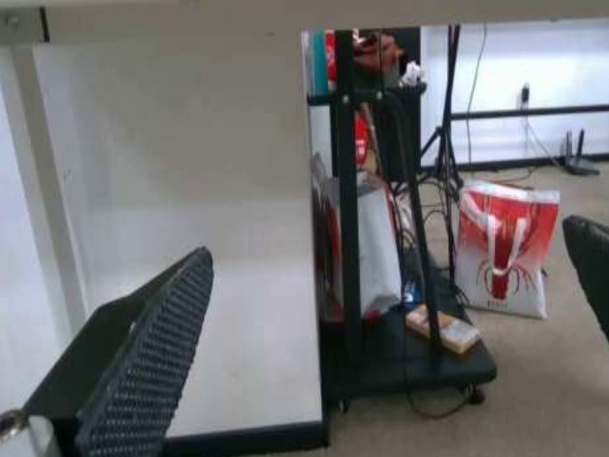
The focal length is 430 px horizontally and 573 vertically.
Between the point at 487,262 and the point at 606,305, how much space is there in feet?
4.28

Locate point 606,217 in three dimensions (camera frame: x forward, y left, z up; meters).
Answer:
(1.954, -1.482, 0.039)

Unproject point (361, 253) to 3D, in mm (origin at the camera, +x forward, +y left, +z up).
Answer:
(1082, -148, -48)

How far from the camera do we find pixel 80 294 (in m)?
0.86

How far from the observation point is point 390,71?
3.081 feet

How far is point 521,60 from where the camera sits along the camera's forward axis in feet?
9.10

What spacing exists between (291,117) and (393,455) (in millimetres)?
574

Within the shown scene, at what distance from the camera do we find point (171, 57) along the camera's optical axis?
780mm

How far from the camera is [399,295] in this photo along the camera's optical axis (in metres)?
1.14

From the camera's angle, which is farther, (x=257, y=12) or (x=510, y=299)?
(x=510, y=299)

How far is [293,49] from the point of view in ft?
2.54

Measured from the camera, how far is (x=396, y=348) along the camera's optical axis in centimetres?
109.1

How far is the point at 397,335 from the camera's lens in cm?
113.6

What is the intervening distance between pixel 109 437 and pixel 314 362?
865 millimetres

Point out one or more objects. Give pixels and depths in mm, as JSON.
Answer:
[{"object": "black cart", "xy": [385, 302], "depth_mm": 1153}]

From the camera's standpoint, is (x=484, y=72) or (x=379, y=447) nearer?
(x=379, y=447)

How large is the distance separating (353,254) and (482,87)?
2277 mm

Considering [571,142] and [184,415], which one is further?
[571,142]
